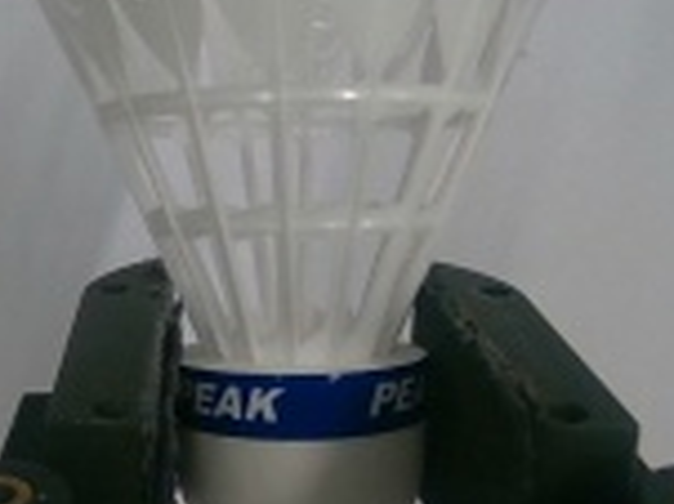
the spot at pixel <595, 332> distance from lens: 8 in.
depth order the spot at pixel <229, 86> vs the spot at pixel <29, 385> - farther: The spot at pixel <29, 385>.
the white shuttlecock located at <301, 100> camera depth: 3 in.
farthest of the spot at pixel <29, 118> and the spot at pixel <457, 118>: The spot at pixel <29, 118>.
